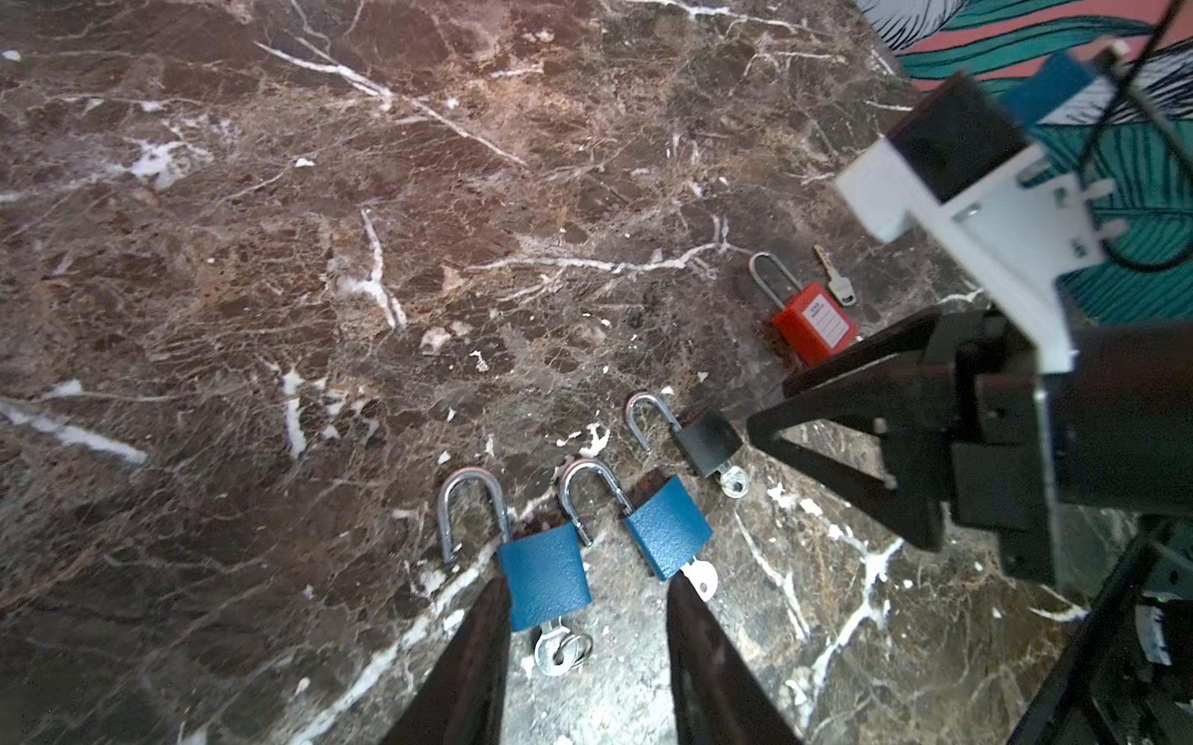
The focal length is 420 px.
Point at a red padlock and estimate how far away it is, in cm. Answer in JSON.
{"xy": [814, 324], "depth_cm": 28.3}
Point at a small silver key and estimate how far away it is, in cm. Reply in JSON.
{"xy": [847, 290], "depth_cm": 33.3}
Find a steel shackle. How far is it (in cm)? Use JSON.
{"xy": [470, 474], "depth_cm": 19.9}
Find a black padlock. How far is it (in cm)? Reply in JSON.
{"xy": [710, 443], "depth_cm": 23.9}
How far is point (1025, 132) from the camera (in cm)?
12.4
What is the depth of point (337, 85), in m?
0.258
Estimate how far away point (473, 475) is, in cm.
19.9
